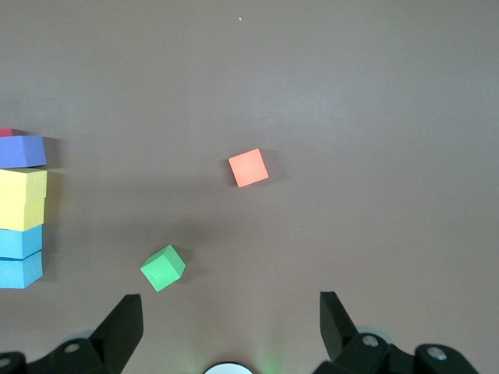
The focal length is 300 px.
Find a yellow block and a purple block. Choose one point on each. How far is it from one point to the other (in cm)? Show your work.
Yellow block: at (18, 216), depth ≈ 59.6 cm
Purple block: at (23, 151), depth ≈ 57.7 cm
Offset in the image plane ≈ 12.9 cm
Depth offset = 59.6 - 57.7 = 1.9 cm
Total distance = sqrt(offset in the image plane^2 + depth offset^2) = sqrt(12.9^2 + 1.9^2) = 13.0 cm
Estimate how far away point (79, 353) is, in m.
0.100
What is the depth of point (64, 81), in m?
0.612
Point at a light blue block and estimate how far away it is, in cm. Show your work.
Location: (18, 245)
Edge pixels: (21, 231), (21, 259)
Size in the image = 259 - 231 = 28 px
Actual size ≈ 5.9 cm
Depth = focal length * actual size / size in the image = 300 * 5.9 / 28 = 63.2 cm
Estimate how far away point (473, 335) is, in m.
0.722
